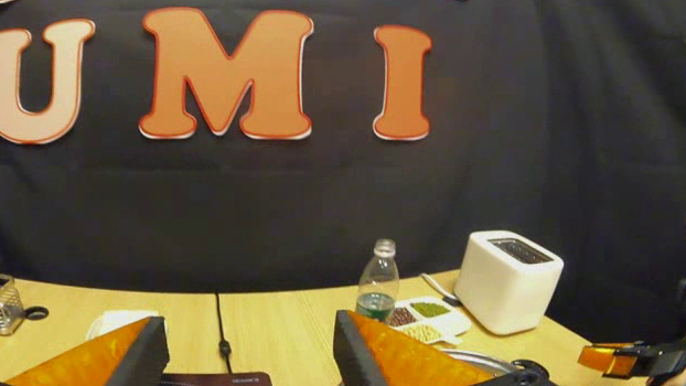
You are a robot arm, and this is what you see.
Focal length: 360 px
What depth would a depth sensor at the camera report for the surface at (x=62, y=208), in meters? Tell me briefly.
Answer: Close to 0.59 m.
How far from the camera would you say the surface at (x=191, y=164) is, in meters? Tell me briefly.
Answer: The camera is 0.67 m from the surface at (x=191, y=164).
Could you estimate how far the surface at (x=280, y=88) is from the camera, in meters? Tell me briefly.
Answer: Looks like 0.68 m.
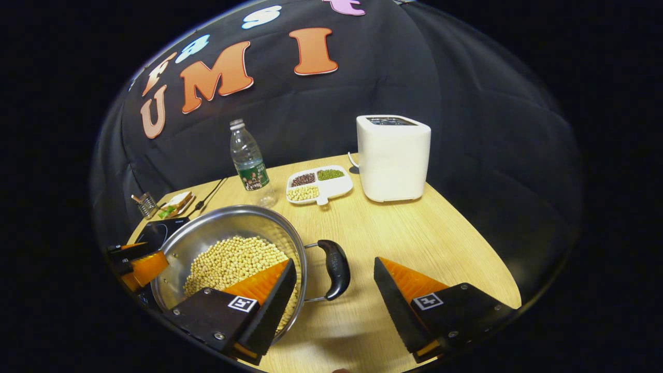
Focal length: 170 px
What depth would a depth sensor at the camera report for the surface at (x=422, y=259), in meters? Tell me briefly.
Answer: Close to 0.18 m.
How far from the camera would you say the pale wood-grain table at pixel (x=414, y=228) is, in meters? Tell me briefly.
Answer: The camera is 0.23 m from the pale wood-grain table at pixel (x=414, y=228).
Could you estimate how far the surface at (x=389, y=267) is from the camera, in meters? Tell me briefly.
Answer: Looks like 0.12 m.
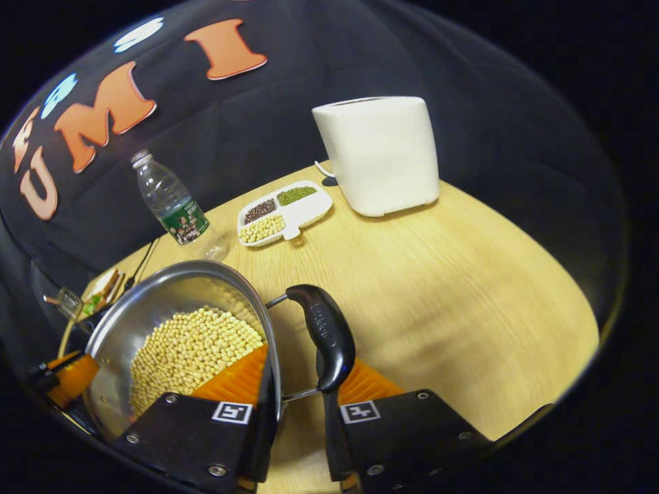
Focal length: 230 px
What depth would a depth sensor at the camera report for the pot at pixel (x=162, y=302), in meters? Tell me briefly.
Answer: Close to 0.18 m.
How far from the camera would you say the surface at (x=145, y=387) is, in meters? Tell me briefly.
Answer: The camera is 0.12 m from the surface at (x=145, y=387).
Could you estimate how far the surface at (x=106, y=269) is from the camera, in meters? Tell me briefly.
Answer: Looks like 0.48 m.
